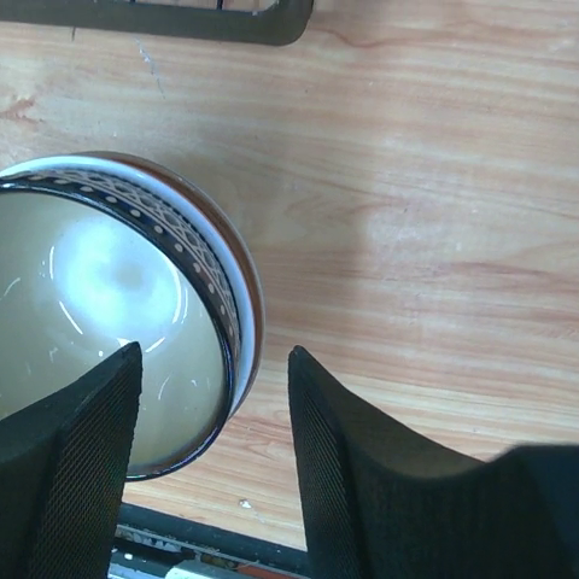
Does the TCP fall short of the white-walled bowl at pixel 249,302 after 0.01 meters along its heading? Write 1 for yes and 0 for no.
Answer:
1
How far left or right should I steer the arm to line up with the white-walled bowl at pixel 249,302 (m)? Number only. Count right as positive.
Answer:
0.011
